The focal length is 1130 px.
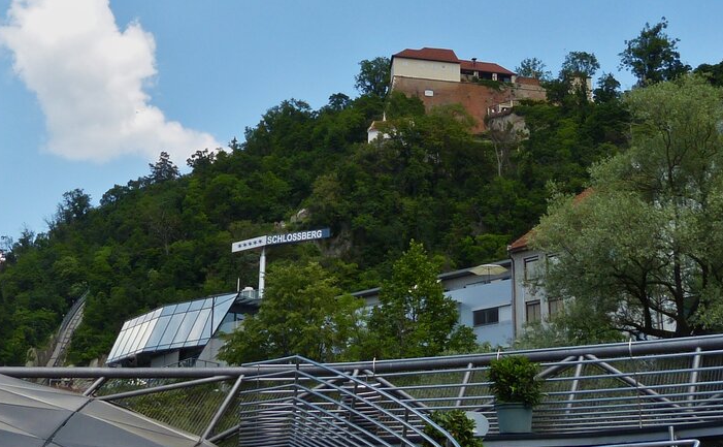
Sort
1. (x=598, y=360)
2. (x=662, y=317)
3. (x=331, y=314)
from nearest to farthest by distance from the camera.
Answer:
(x=598, y=360), (x=662, y=317), (x=331, y=314)

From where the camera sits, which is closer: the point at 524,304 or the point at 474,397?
the point at 474,397

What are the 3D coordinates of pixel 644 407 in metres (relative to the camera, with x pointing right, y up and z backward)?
(4.84, -3.14, -19.18)

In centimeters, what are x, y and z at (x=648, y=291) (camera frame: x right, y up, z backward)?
(842, -200, -3301)

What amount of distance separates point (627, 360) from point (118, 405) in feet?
31.1

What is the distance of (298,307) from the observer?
5180cm

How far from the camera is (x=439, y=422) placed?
1884cm

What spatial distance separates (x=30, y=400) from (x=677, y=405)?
35.9 feet

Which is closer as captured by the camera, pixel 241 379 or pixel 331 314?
pixel 241 379

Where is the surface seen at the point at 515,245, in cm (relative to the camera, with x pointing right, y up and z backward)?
(844, -119, -6201)

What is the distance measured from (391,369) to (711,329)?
13.3 meters

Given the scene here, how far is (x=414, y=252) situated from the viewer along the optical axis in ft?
182

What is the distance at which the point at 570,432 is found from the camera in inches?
756

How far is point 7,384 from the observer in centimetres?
2051

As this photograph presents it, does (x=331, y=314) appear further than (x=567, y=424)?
Yes

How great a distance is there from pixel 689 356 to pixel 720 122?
1688 centimetres

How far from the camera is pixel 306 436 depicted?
19985mm

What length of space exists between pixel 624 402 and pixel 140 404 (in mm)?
8951

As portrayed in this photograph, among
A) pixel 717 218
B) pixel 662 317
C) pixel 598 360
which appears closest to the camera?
pixel 598 360

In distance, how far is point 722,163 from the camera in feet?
112

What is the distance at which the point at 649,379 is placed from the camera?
1955cm

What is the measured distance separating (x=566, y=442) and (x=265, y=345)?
3418 cm

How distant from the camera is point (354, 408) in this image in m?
19.7
